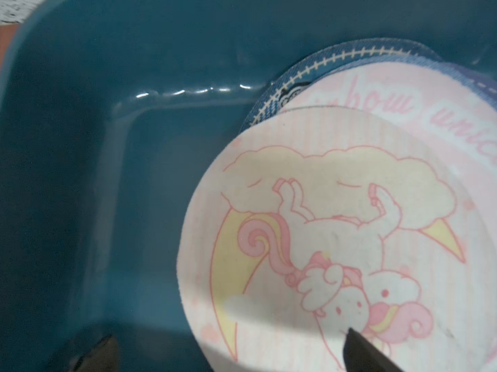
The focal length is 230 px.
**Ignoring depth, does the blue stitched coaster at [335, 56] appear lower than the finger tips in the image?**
No.

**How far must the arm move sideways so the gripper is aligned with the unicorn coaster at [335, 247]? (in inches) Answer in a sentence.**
The arm's lateral step to align the jaws with the unicorn coaster at [335, 247] is 2.2 inches to the right.

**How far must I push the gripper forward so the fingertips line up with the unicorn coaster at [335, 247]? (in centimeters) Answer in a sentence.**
In the pointing direction, the distance still to close between the jaws and the unicorn coaster at [335, 247] is 4.2 centimeters.

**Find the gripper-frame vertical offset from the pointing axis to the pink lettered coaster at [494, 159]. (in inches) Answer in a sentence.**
The gripper's vertical error to the pink lettered coaster at [494, 159], expressed in its own frame, is 2.2 inches up.

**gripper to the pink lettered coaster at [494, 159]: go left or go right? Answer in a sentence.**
Relative to the gripper, the pink lettered coaster at [494, 159] is on the right.

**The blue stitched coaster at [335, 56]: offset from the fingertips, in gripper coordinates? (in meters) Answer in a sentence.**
In gripper coordinates, the offset from the fingertips to the blue stitched coaster at [335, 56] is 0.066 meters to the right, 0.104 meters up and 0.111 meters forward.

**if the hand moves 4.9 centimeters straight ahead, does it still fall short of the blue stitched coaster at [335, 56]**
yes

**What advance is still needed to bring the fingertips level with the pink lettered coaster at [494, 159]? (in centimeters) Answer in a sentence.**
The along-axis distance from the fingertips to the pink lettered coaster at [494, 159] works out to 6.0 centimeters.

